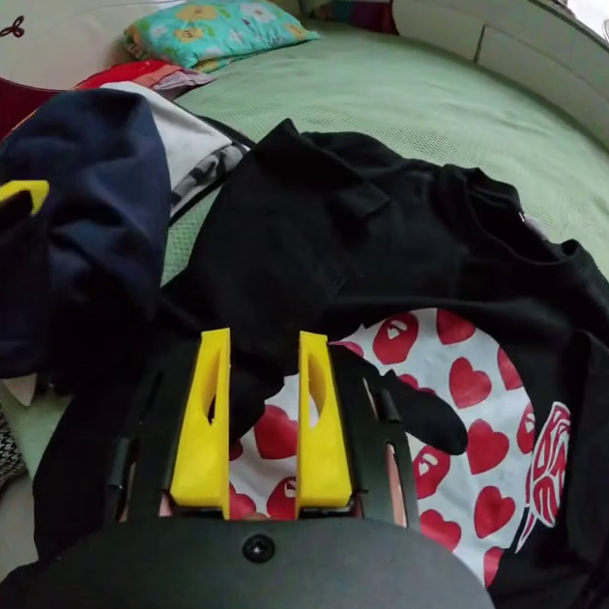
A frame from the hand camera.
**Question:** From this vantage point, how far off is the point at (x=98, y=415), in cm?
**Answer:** The point at (x=98, y=415) sits about 18.4 cm away.

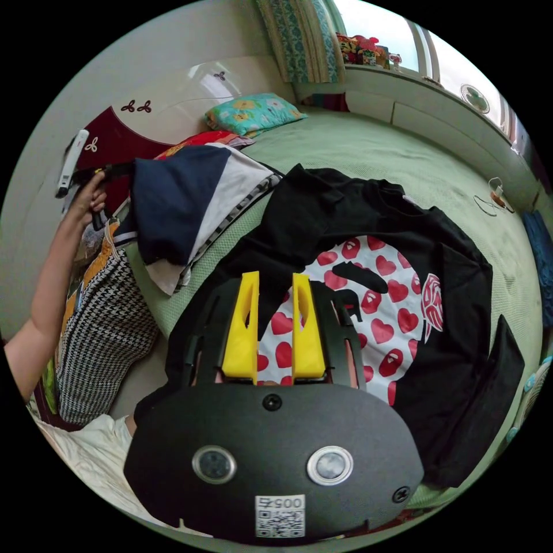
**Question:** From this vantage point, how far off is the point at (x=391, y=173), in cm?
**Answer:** The point at (x=391, y=173) sits about 35.7 cm away.

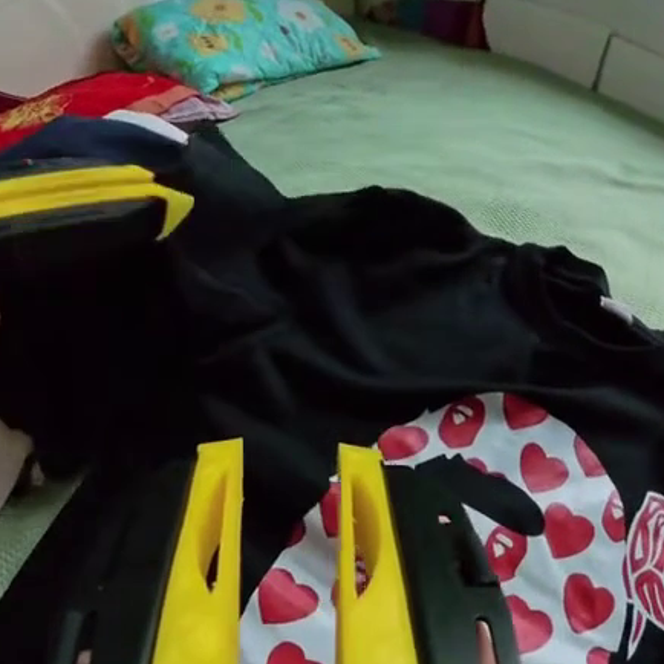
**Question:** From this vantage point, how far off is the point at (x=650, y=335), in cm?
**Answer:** The point at (x=650, y=335) sits about 33.5 cm away.

